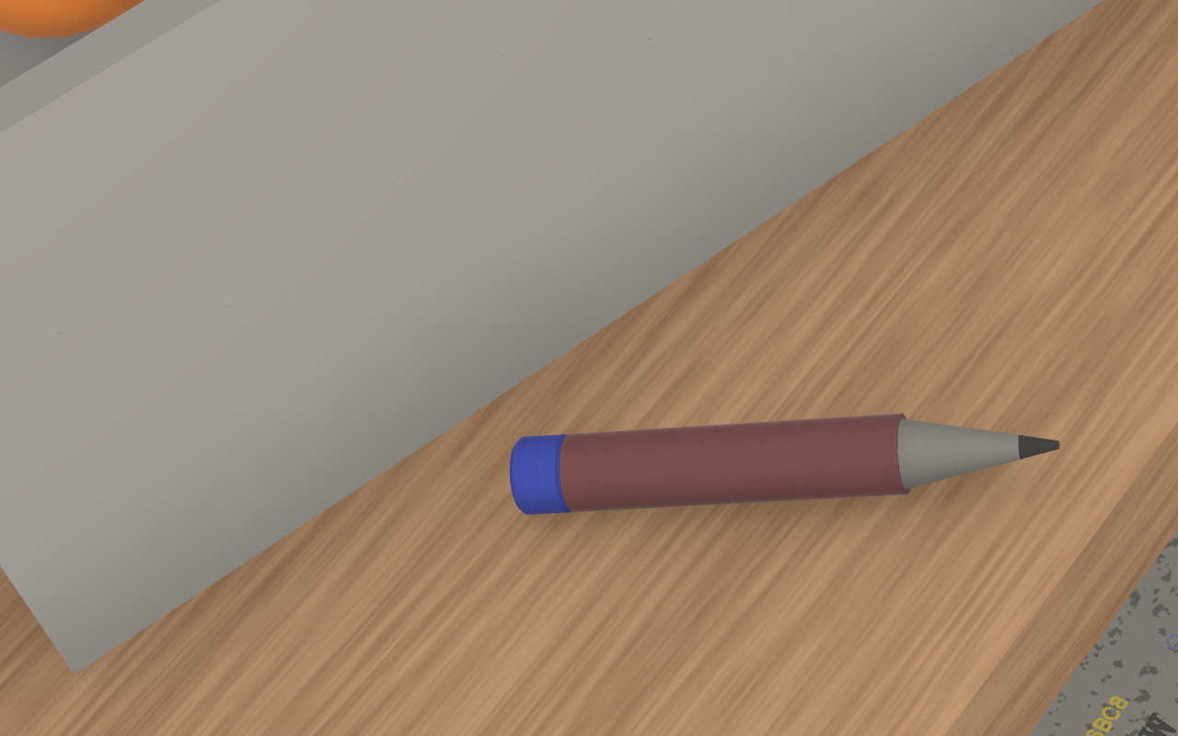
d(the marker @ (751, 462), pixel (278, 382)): 3.7 inches
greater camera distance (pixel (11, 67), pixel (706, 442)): Pixel (11, 67)
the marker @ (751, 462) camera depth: 20.6 inches
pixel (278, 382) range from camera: 21.2 inches
